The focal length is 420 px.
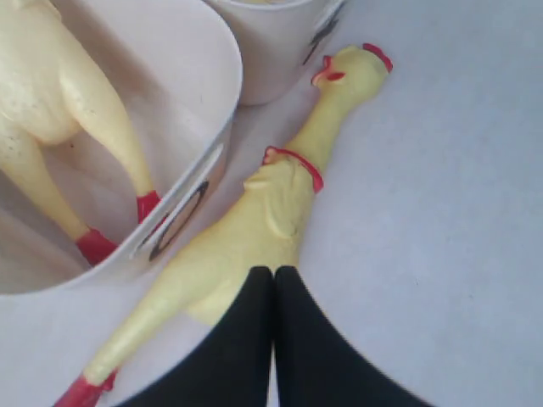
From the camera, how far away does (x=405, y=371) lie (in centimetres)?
31.5

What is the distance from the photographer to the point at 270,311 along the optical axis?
3.63 inches

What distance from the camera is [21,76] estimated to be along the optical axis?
0.824 feet

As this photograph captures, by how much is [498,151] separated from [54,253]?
0.379 metres

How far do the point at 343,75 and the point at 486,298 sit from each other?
21.4 centimetres

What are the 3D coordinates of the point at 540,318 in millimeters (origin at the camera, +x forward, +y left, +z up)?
(339, -217, -107)

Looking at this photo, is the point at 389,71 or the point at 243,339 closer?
the point at 243,339

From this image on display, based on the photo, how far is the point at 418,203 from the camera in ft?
1.174

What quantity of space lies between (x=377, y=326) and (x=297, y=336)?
0.268 metres

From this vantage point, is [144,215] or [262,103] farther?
[262,103]

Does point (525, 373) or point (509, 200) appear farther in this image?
point (509, 200)

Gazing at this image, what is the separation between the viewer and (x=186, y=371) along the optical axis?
6.7 centimetres

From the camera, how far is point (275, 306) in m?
0.094

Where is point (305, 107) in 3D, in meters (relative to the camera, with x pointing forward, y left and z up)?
(0.377, -0.032, 0.070)

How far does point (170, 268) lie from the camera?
0.237m

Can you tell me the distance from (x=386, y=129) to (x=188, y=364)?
337 mm

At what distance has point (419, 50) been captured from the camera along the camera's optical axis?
1.326 ft

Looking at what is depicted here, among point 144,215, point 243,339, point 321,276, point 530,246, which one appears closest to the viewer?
point 243,339

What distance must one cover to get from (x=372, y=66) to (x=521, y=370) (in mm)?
268

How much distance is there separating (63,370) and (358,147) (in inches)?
11.24

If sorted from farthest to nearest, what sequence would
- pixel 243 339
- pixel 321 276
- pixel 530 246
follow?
pixel 530 246
pixel 321 276
pixel 243 339

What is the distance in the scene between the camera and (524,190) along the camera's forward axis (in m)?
0.371

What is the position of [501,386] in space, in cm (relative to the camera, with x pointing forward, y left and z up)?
(32.1, -17.6, -15.3)
